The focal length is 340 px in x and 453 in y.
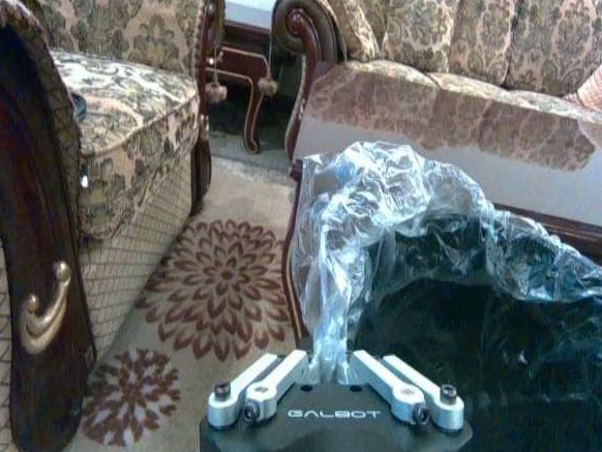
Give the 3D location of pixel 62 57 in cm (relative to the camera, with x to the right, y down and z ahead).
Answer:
(-68.2, -36.2, 96.8)

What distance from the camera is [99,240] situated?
2.438 feet

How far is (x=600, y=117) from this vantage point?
1675 mm

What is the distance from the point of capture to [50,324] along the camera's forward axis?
1.927 ft

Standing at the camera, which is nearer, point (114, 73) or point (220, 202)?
point (114, 73)

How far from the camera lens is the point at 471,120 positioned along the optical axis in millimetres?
1012

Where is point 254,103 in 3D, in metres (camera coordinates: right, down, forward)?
(-0.238, -0.480, 1.755)

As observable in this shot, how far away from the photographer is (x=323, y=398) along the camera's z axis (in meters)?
0.131

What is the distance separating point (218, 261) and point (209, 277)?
82 mm

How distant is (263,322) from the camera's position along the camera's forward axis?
1.039 m

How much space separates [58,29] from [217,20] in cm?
51.1

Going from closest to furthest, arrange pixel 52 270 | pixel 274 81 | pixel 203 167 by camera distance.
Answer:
pixel 52 270, pixel 203 167, pixel 274 81

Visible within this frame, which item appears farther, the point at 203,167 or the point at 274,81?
the point at 274,81

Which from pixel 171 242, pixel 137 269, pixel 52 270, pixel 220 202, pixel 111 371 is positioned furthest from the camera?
pixel 220 202

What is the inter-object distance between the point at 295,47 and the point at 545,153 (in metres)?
1.111

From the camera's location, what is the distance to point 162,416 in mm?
782

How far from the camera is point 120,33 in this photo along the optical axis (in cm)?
108.2

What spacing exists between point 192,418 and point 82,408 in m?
0.248

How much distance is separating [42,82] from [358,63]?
1.383 meters

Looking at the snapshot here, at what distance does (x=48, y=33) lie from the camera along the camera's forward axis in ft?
3.562

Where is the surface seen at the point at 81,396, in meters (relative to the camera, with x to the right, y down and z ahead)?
(-0.471, 0.275, 0.715)

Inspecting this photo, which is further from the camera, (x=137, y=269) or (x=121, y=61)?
(x=121, y=61)

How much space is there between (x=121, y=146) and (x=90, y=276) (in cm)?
22.2
